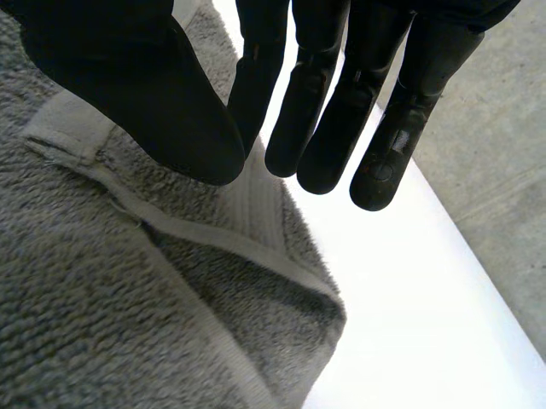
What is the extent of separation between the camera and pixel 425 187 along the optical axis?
1.844ft

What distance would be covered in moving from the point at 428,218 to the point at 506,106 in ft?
0.757

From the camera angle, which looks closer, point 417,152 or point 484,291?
point 484,291

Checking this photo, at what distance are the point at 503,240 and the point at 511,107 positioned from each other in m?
0.210

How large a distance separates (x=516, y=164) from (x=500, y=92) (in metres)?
0.126

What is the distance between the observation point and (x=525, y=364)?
0.401 meters

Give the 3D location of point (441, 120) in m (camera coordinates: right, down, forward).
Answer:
(0.308, -0.146, 0.600)

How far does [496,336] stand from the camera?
0.396 m

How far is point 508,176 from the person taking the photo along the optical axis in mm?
509

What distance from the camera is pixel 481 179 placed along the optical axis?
53.4cm

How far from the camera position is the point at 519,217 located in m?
0.488

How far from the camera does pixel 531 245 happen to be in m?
0.471

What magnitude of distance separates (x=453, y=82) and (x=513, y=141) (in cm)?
15.5

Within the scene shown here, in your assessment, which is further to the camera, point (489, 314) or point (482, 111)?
point (482, 111)

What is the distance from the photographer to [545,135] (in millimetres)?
486

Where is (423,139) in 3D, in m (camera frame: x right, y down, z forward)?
(0.282, -0.115, 0.615)
